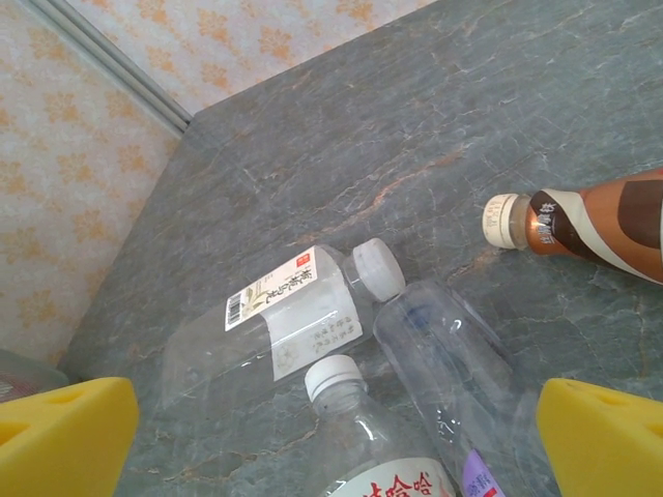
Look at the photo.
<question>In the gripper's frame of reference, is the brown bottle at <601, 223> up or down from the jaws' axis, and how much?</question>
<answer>Up by 0.1 cm.</answer>
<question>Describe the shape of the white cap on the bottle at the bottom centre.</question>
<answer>The cap is a short, round cylinder.</answer>
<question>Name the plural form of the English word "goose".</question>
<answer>The plural of "goose" is "geese".</answer>
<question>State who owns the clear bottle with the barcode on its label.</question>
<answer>I can't tell from the photo who owns that bottle.</answer>
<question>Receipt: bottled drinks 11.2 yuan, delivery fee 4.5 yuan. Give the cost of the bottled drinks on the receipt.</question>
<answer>11.2 yuan</answer>
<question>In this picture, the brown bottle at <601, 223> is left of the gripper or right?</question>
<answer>Right.</answer>
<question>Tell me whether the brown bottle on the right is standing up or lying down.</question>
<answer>The brown bottle is lying down on its side.</answer>
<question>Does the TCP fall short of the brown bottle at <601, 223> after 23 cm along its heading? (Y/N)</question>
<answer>N.</answer>
